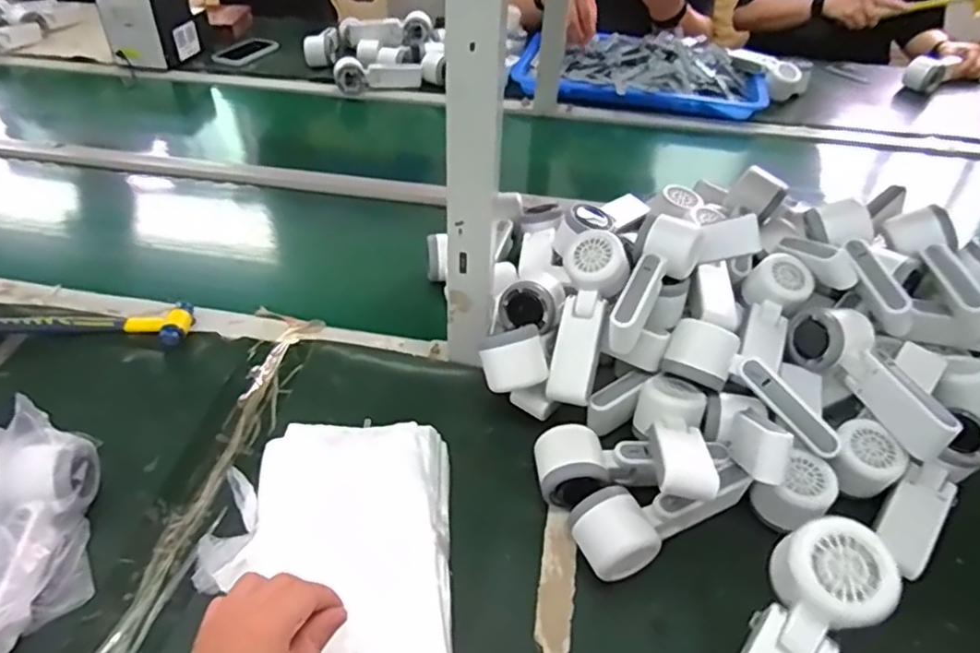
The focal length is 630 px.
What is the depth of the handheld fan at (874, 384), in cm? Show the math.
Opposite edges: (798, 313), (953, 439)
Physical size ≈ 18.2 cm
Apparent size = sqrt((953 - 798)^2 + (439 - 313)^2) = 200 px
Distance from the camera = focal length * physical size / apparent size = 630 * 18.2 / 200 = 57.3 cm
